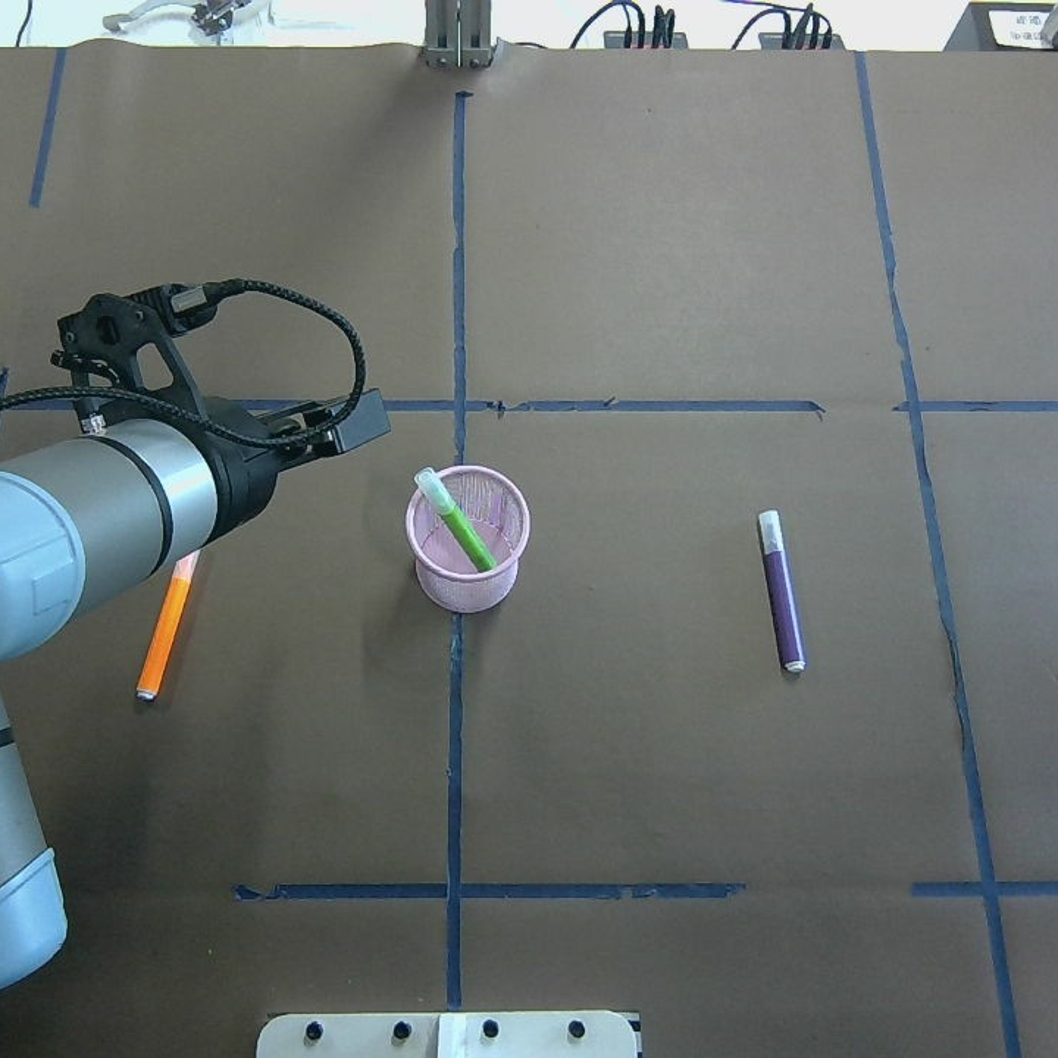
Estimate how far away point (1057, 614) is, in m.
0.834
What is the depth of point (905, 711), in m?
0.805
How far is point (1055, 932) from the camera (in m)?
0.754
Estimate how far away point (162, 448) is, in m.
0.493
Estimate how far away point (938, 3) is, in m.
1.205
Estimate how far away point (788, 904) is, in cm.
75.7
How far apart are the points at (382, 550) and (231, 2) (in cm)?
73.1
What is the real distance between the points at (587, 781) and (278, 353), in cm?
45.5
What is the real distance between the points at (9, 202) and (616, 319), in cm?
58.3
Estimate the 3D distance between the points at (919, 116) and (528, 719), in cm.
71.7
